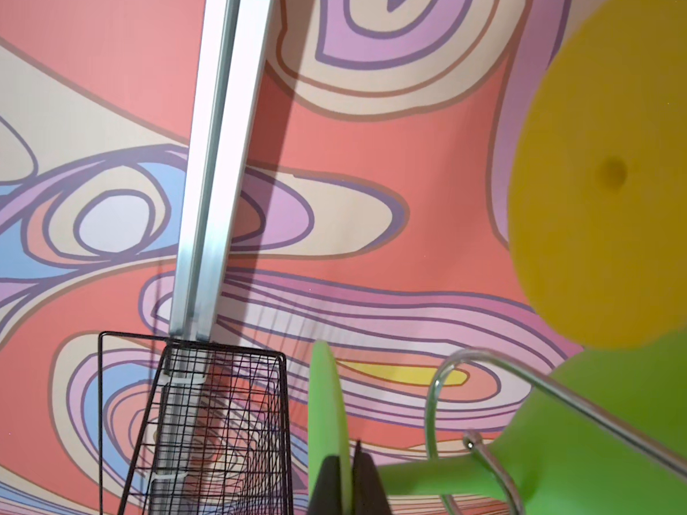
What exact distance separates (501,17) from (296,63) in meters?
0.12

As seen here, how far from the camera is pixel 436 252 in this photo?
321 mm

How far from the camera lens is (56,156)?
0.844 ft

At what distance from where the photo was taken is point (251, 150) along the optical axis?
26.4 centimetres

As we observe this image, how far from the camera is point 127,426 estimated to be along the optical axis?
415mm

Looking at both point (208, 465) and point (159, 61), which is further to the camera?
point (208, 465)

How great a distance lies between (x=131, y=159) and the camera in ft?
0.86

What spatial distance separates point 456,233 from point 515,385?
0.665 feet

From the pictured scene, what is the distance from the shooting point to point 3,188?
10.52 inches

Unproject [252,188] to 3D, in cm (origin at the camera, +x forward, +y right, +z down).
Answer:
(27.9, -6.6, -4.6)

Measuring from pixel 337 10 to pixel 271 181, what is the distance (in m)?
0.11

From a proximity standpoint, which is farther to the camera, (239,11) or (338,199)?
(338,199)

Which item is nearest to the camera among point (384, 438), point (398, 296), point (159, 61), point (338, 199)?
point (159, 61)

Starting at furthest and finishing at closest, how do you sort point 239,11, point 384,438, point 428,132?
point 384,438 → point 428,132 → point 239,11

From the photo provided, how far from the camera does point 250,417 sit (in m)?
0.41

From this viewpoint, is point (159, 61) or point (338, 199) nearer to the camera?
point (159, 61)

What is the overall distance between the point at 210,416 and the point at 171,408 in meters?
0.09

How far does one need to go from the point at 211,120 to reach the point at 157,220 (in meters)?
0.12

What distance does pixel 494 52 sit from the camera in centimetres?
24.1

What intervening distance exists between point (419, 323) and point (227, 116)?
0.24m

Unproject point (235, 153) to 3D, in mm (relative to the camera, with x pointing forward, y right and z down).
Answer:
(217, -61, -55)

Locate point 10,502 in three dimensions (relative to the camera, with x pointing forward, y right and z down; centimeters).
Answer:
(47.2, -40.6, 28.0)

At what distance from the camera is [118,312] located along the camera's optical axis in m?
0.33
